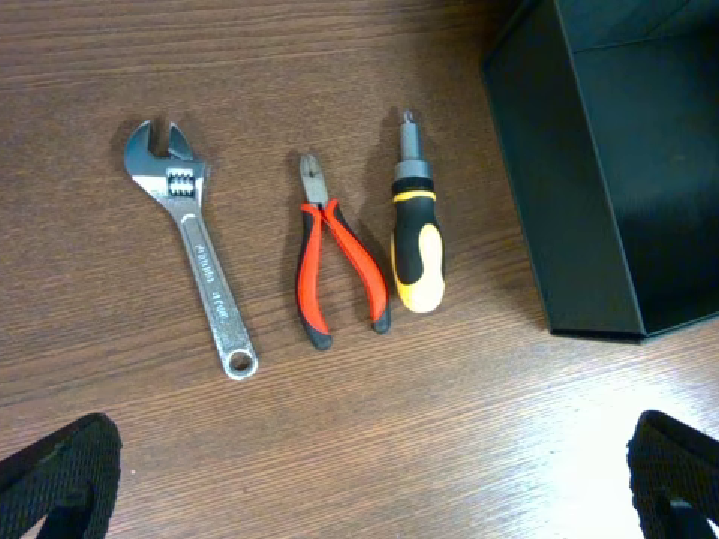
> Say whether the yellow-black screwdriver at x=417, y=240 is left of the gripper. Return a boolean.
False
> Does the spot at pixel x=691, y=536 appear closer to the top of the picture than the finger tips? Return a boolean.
False.
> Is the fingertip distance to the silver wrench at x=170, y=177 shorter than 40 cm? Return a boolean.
True
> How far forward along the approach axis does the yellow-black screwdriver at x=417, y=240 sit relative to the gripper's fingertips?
I'd say 177 mm.
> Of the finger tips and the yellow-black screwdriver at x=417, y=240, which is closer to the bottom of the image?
The finger tips are nearer the bottom of the image than the yellow-black screwdriver at x=417, y=240.
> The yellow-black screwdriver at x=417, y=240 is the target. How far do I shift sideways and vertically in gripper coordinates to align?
It's 17 mm right and 31 mm down.
